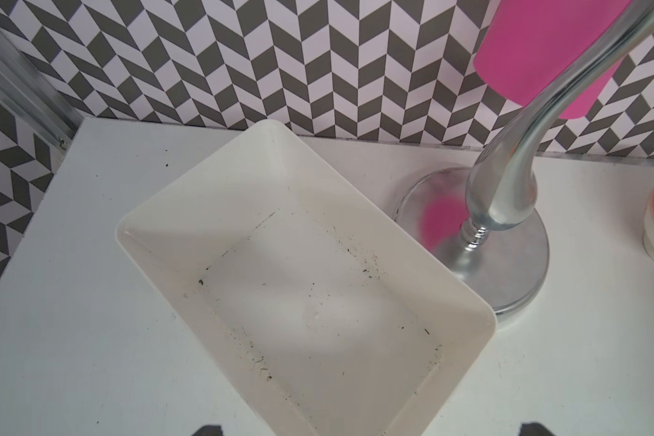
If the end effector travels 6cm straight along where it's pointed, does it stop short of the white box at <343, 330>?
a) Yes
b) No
a
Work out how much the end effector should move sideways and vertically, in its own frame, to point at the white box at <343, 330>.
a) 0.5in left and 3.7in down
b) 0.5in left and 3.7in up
a
